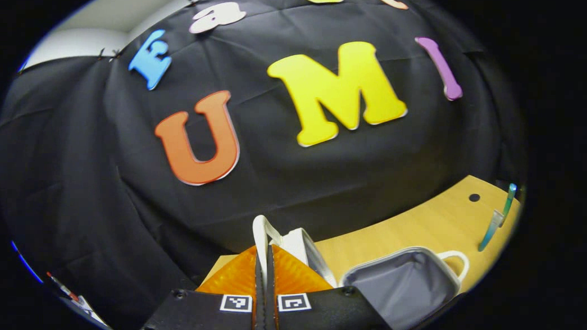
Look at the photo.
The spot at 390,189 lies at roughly 0.502 meters from the camera.
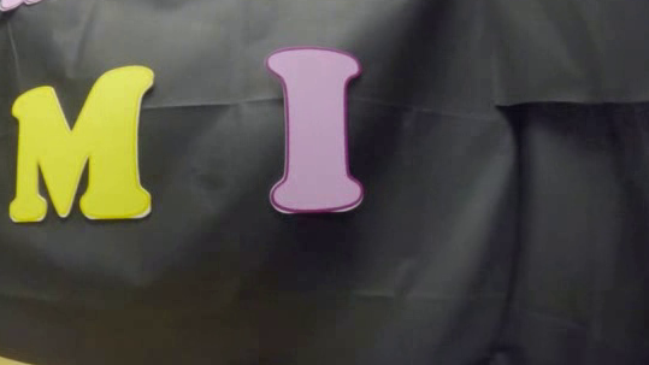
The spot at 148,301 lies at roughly 0.612 meters from the camera.
